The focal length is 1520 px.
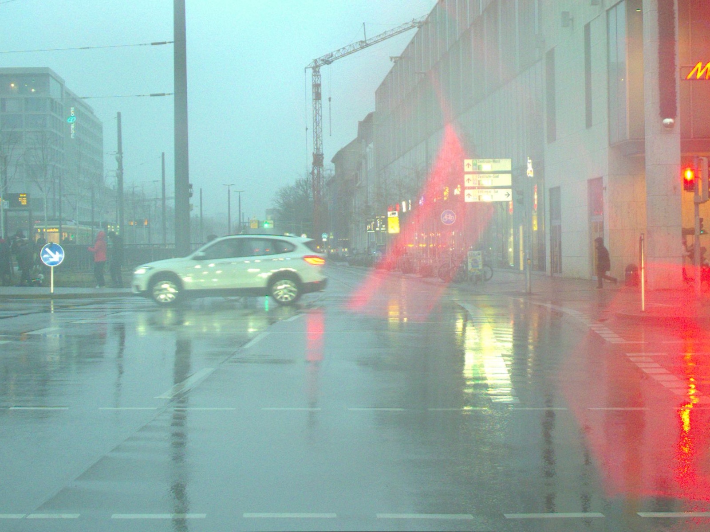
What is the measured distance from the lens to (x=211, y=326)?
1339 inches

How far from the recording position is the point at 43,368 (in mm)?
39273

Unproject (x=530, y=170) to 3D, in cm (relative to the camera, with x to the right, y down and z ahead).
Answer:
(652, -353, 5658)

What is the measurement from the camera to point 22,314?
39.1m

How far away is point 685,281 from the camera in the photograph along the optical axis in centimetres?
4502

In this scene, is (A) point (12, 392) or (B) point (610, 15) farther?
(B) point (610, 15)

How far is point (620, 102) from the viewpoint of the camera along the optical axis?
5094cm

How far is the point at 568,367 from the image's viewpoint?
2222 inches

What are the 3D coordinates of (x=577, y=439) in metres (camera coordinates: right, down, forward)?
(8.23, 6.37, 56.22)

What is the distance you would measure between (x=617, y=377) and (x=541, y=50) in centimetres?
1286

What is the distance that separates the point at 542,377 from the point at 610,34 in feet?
42.3

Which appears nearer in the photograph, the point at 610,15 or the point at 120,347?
the point at 120,347

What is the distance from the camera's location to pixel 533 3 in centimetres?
5572

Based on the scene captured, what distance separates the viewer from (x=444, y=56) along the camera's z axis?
56.5m

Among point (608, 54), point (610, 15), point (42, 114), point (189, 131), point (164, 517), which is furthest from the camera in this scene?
point (608, 54)

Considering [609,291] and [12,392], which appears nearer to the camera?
[12,392]

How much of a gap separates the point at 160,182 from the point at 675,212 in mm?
15479

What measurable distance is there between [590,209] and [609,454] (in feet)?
29.5

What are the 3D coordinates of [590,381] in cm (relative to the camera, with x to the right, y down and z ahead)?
(871, 426, 5617)

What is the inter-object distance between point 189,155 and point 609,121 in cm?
1554

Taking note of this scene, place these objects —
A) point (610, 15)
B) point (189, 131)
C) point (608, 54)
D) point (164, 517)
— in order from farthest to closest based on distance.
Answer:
point (608, 54) > point (610, 15) > point (189, 131) > point (164, 517)

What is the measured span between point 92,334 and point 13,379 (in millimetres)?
2299

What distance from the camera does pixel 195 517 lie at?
8.00 m
